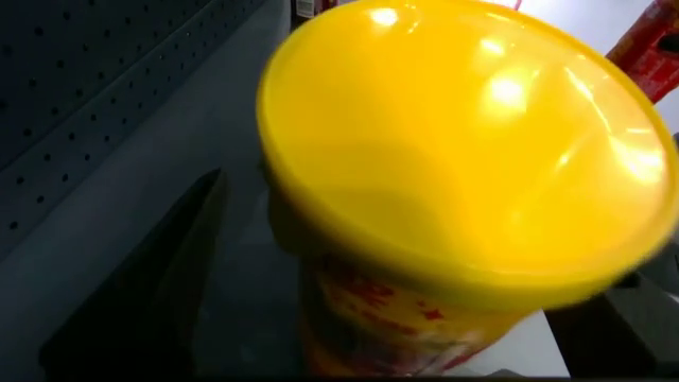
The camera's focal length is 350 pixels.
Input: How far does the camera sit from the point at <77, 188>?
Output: Around 0.305 meters.
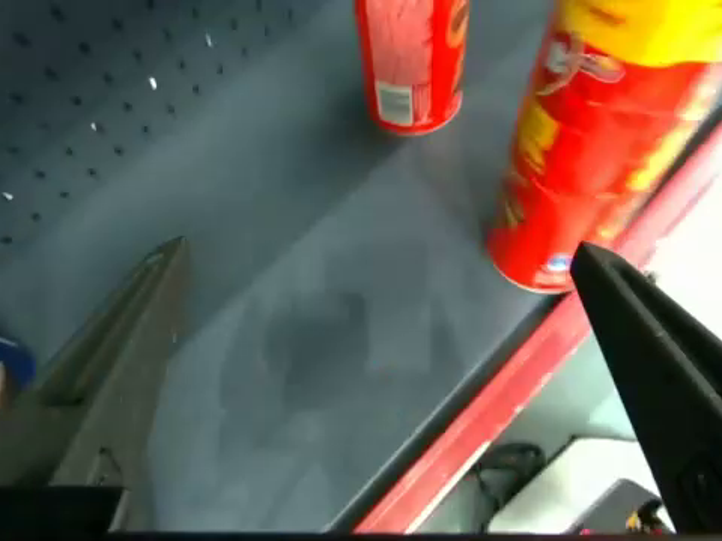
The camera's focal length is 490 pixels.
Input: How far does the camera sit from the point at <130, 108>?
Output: Around 0.353 meters.
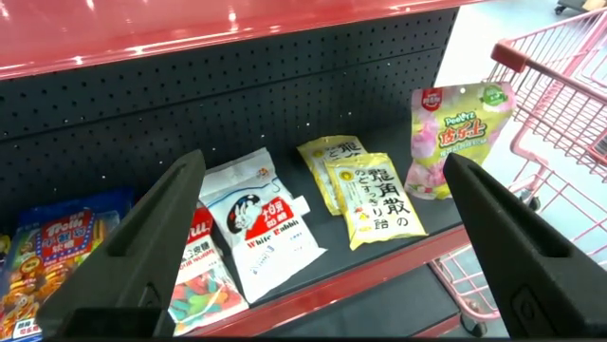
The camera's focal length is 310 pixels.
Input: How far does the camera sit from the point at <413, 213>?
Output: Around 0.541 meters.
